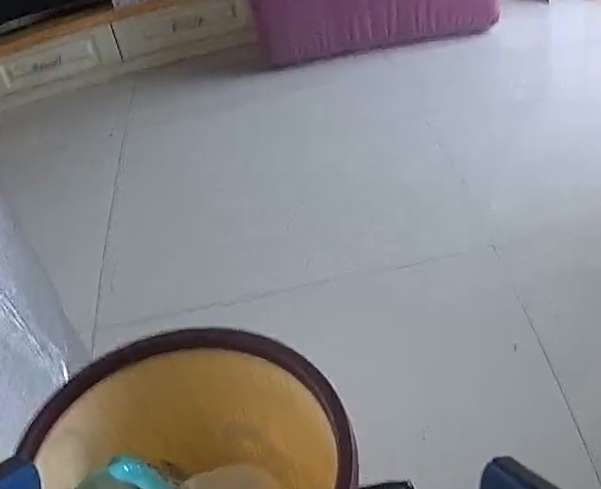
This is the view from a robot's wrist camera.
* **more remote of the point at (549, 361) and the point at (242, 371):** The point at (549, 361).
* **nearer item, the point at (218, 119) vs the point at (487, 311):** The point at (487, 311).
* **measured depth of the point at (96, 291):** 1.387 m.
